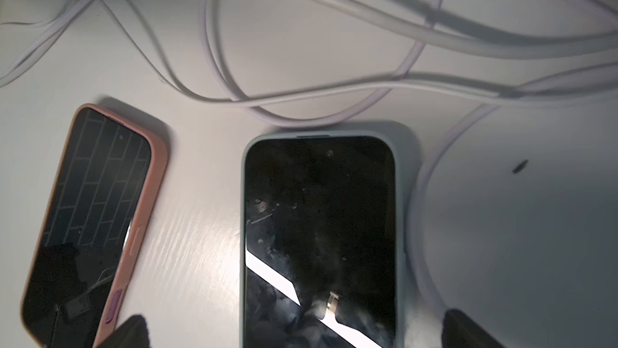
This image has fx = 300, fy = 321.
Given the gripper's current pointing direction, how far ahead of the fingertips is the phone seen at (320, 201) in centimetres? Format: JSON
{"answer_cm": 5.2}
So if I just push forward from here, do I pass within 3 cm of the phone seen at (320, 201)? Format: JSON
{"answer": true}
